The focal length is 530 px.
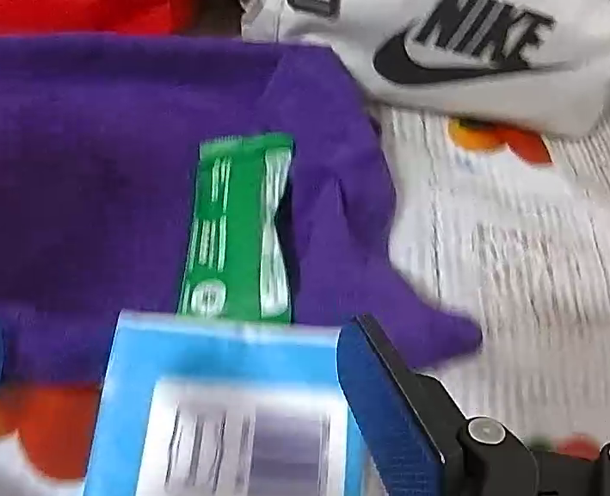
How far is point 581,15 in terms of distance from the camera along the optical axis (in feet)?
0.971

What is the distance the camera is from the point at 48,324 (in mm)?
193

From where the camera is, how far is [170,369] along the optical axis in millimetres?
169

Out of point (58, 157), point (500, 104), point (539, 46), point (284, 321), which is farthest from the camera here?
point (500, 104)

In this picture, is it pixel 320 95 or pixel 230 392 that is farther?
pixel 320 95

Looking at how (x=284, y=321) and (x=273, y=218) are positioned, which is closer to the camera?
(x=284, y=321)

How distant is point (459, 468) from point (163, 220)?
223 mm

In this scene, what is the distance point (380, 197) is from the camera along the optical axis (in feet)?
0.913

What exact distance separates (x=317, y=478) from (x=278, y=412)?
0.026 metres

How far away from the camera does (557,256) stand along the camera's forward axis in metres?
0.305

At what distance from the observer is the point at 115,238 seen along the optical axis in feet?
0.849

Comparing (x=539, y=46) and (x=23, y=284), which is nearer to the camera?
(x=23, y=284)

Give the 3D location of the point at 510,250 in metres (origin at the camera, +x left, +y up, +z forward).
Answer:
(-0.125, -0.004, 0.303)

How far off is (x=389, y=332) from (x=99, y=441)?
118mm

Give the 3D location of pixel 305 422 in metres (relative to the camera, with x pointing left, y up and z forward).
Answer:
(-0.002, -0.056, 0.167)

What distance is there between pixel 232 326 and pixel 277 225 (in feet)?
0.292

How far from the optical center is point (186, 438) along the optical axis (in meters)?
0.157

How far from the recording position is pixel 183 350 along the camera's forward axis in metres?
0.173

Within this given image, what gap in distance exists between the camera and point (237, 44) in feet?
1.044

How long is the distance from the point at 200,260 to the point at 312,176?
70 mm

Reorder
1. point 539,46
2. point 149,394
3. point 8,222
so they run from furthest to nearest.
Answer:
1. point 539,46
2. point 8,222
3. point 149,394

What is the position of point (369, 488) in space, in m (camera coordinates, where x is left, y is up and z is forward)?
(-0.033, -0.104, 0.214)

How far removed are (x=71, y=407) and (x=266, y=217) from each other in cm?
13.0
